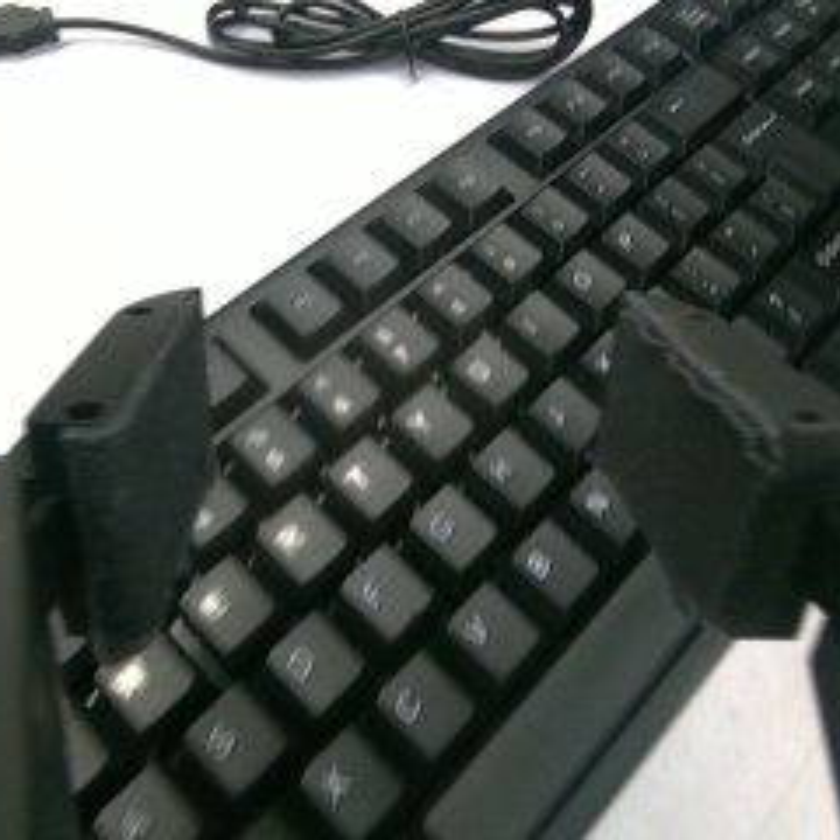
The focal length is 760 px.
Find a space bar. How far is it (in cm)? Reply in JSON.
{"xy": [551, 743], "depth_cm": 13.7}
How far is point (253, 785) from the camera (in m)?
0.129
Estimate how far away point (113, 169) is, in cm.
21.9
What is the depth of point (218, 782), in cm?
12.9
